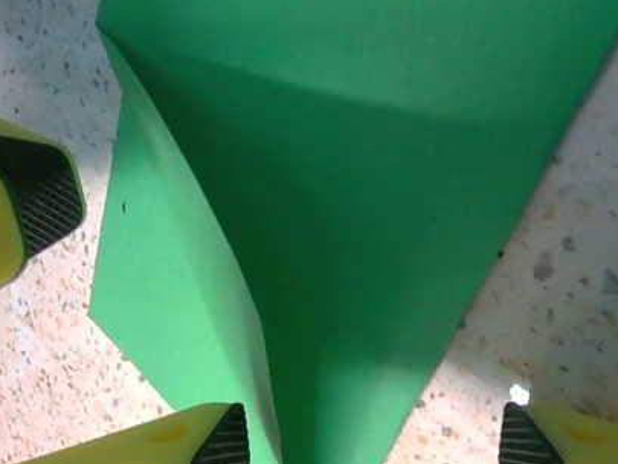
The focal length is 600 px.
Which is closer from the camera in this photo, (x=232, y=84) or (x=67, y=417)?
(x=232, y=84)

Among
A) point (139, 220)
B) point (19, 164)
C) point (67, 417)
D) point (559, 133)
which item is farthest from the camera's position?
point (67, 417)

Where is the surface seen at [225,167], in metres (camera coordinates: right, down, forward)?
(-0.017, -0.013, 0.122)

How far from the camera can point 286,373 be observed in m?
0.124

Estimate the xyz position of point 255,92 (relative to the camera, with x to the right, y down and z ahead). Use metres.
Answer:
(-0.010, -0.026, 0.113)

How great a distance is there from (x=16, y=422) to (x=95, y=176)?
0.412 ft

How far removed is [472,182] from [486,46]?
0.020 meters

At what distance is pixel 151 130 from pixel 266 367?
5.8cm

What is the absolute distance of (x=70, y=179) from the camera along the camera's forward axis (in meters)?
0.110

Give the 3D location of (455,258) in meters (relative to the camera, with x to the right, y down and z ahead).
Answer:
(0.024, 0.004, 0.095)

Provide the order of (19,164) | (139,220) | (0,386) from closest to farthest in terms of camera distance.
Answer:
(19,164) < (139,220) < (0,386)

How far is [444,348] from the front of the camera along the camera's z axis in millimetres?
101

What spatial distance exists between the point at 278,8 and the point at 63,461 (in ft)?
0.254

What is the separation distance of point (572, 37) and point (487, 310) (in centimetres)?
4.4

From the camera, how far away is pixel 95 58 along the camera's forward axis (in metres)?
0.148

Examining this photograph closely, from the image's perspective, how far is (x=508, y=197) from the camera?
0.285 feet

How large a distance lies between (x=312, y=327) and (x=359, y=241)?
22 mm

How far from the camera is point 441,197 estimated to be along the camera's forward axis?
0.307ft

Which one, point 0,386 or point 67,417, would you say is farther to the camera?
point 0,386

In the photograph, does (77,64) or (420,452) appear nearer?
(420,452)

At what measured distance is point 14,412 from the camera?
23.4 cm

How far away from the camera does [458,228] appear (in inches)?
3.67

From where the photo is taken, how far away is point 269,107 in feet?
0.366
